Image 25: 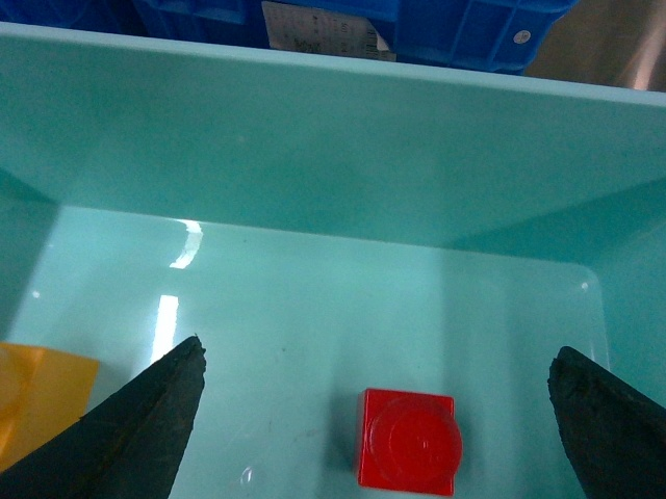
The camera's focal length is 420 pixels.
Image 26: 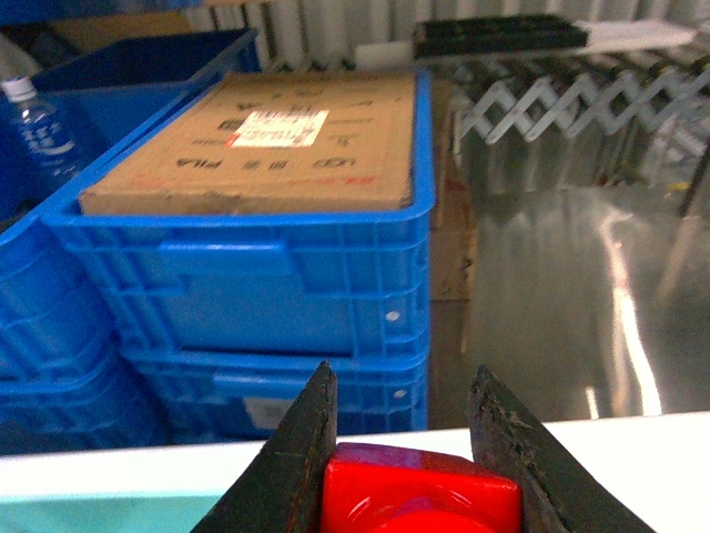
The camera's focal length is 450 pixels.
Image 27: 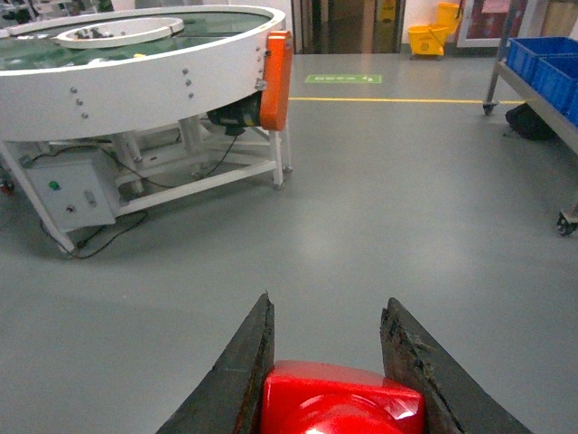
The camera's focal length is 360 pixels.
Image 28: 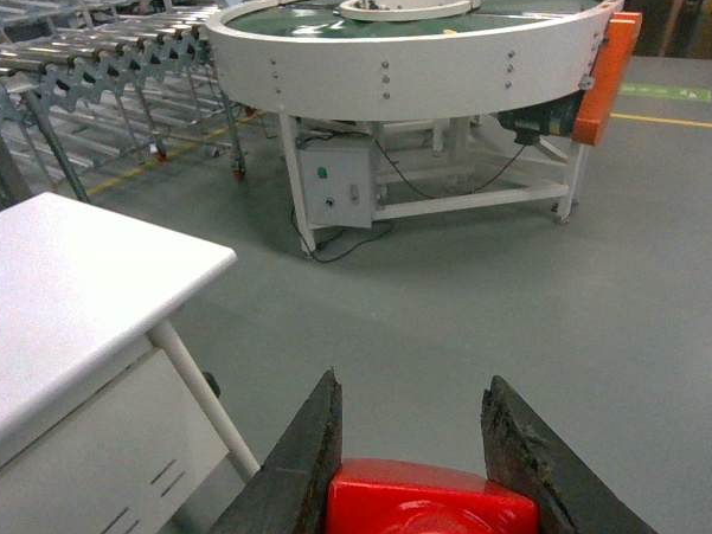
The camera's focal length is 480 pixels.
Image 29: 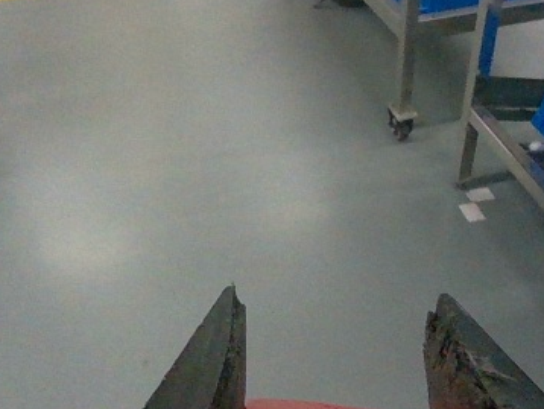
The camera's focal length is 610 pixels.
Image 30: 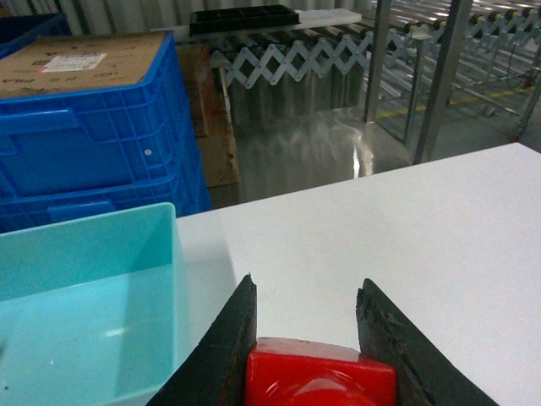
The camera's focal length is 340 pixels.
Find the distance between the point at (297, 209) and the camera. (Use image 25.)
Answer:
18.4 centimeters
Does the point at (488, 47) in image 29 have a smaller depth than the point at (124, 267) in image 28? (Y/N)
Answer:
N
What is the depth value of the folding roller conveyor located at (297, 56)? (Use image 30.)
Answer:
144.5 centimeters
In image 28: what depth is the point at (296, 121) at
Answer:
169.9 centimeters
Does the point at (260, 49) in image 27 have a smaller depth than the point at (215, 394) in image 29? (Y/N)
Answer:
N
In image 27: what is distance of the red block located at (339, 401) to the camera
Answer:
7.3 centimeters
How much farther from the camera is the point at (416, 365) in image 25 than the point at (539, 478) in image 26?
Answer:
11.6 centimeters
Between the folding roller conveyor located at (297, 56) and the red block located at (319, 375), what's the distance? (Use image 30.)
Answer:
154.5 centimeters
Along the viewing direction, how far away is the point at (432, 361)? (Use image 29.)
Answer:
9.1 centimeters
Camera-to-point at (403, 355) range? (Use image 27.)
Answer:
7.8 centimeters
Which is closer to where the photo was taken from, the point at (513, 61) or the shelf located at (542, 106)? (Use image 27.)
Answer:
The shelf located at (542, 106)
